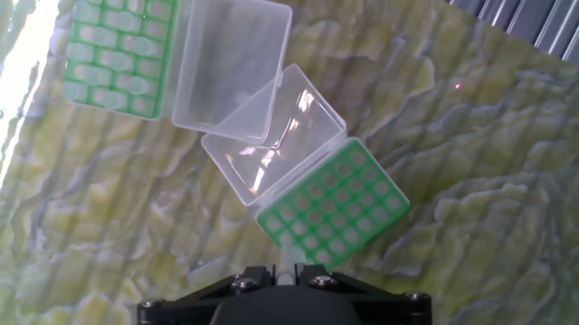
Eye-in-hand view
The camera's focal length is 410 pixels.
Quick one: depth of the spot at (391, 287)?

54.5 centimeters.

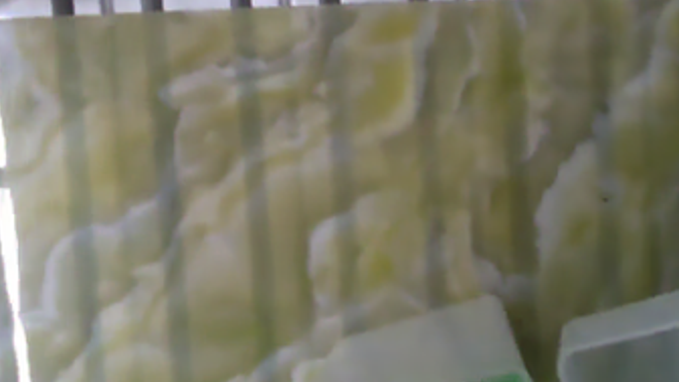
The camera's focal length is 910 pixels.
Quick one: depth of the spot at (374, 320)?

41.9 centimeters.

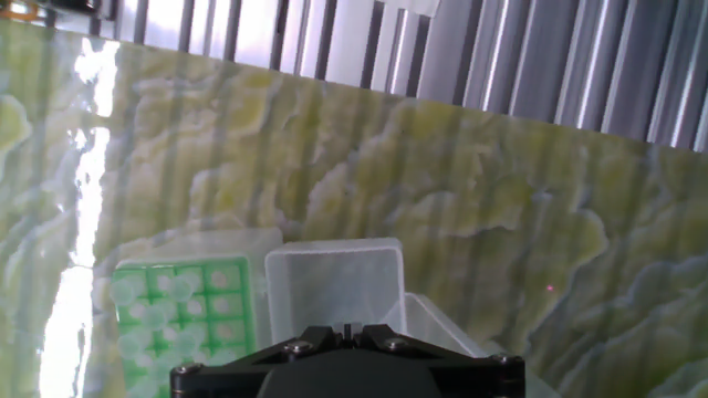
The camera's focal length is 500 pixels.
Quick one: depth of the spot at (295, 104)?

43.1 centimeters.

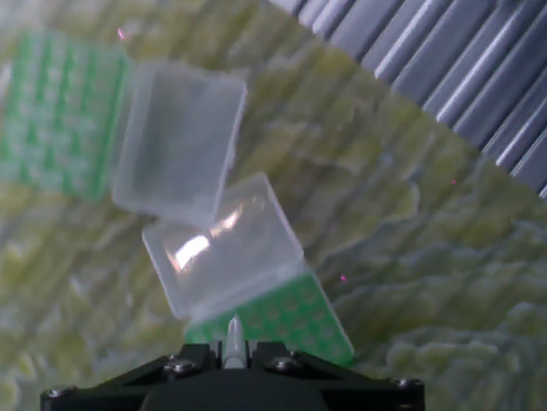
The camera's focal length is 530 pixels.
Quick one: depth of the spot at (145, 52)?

54.0 centimeters.

